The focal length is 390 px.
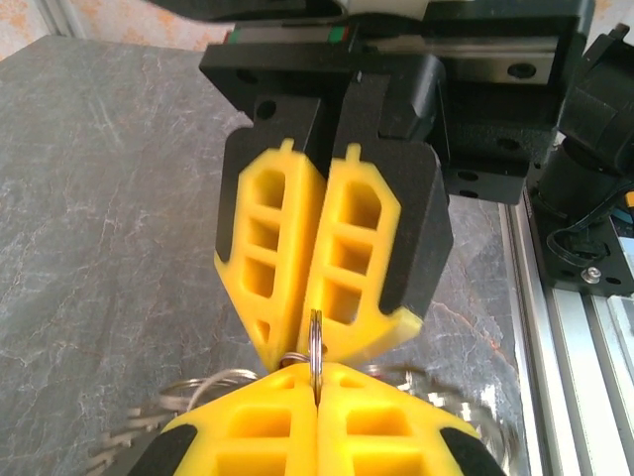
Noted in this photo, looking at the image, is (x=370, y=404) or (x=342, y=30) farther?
(x=342, y=30)

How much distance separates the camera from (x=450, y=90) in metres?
0.105

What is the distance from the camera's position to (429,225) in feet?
0.296

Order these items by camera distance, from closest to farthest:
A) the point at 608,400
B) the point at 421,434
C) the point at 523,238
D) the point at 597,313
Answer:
the point at 421,434 → the point at 608,400 → the point at 597,313 → the point at 523,238

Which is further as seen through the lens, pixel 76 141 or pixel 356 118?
pixel 76 141

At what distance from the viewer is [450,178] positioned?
129 millimetres

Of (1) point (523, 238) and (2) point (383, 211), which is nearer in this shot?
(2) point (383, 211)

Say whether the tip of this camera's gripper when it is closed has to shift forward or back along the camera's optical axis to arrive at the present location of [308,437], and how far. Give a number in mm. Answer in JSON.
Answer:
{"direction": "back", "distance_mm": 33}

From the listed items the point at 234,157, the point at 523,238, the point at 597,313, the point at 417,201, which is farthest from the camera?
the point at 523,238

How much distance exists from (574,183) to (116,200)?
419 millimetres

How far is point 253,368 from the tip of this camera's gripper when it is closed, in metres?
0.192

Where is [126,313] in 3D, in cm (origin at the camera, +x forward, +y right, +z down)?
(30.0, -14.4, 5.8)

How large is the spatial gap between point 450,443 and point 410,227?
0.145 feet

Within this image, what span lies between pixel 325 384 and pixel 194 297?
0.824 feet

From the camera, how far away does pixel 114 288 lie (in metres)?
0.315

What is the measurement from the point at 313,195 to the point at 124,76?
1.848 feet

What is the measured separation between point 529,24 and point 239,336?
0.257 meters

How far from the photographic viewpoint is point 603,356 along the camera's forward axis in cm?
28.1

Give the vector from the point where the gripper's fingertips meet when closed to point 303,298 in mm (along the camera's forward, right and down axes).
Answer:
(14, -4, -18)

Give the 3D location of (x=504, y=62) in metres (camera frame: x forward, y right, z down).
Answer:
(0.089, 0.044, -0.040)

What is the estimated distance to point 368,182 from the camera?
0.091m

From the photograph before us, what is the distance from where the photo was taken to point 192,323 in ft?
0.966

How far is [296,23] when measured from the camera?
10.7 cm

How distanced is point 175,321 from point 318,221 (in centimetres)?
22.5

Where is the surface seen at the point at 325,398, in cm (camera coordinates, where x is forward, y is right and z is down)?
(7.3, 0.2, 3.0)

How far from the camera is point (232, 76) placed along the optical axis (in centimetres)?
11.4

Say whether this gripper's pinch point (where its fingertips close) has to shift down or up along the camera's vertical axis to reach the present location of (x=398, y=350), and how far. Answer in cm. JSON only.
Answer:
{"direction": "down", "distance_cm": 4.6}
